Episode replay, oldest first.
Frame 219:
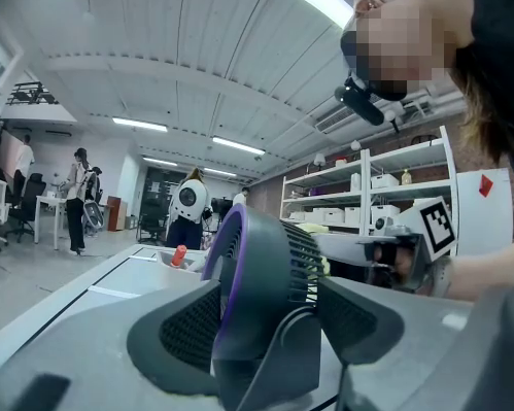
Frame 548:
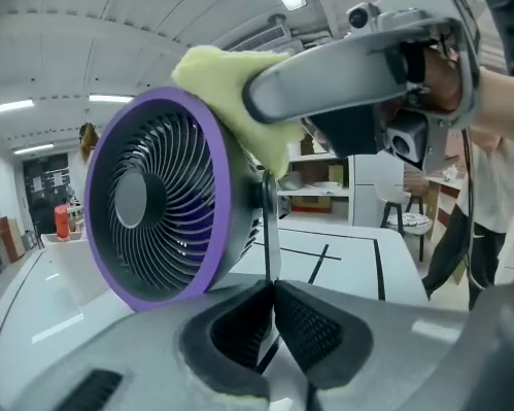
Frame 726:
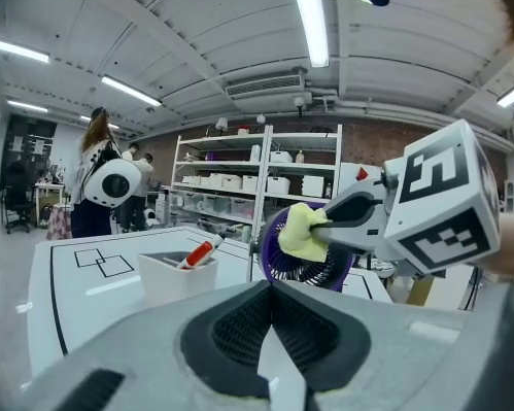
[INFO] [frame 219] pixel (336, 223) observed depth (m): 2.08
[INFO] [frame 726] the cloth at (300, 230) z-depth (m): 0.20
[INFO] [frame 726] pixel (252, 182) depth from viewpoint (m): 2.33
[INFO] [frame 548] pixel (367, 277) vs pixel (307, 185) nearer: pixel (367, 277)
